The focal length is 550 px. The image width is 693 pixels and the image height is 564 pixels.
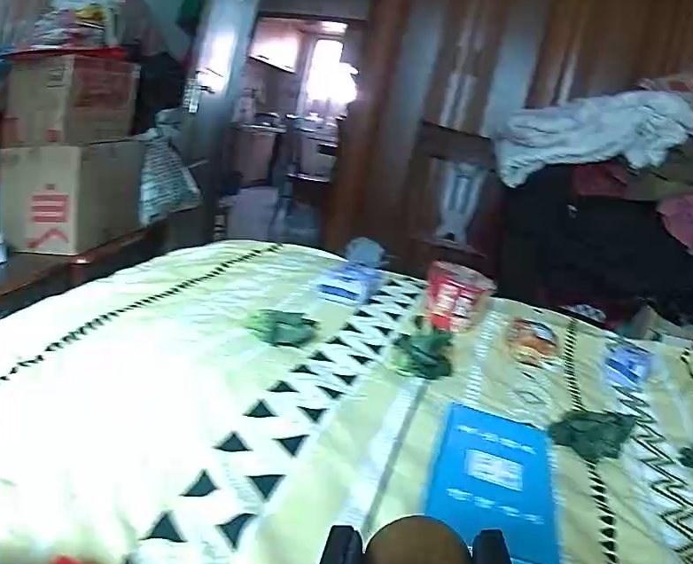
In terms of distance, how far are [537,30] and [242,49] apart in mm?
1553

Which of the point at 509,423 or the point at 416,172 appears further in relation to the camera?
the point at 416,172

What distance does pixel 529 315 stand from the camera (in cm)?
122.0

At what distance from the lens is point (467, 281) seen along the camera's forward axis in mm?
1038

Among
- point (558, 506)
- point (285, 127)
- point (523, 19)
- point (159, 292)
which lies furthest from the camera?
point (285, 127)

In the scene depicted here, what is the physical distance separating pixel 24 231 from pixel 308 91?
420.8cm

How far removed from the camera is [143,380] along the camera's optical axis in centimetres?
62.7

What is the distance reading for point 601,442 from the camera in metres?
0.654

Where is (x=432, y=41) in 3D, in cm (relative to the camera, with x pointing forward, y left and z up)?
(197.8, -29.5, 95.6)

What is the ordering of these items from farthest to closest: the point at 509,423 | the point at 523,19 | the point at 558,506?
1. the point at 523,19
2. the point at 558,506
3. the point at 509,423

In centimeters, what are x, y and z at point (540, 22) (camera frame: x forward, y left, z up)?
(186.7, -69.0, 104.7)

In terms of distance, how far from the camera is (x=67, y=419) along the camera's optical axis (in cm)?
51.9

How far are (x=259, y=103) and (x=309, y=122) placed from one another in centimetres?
68.6

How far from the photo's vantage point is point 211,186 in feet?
9.150

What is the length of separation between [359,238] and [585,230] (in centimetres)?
91.9

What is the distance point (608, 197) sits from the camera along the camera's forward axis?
1482 millimetres

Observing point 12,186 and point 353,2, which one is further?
point 353,2

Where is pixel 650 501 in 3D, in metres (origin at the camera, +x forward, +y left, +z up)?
(0.576, -0.387, -0.267)

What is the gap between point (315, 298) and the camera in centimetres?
104.6

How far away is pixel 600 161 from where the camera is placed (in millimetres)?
1515

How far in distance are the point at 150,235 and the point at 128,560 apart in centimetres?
174.9

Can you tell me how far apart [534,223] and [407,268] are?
637 millimetres

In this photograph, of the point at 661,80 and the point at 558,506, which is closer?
the point at 558,506
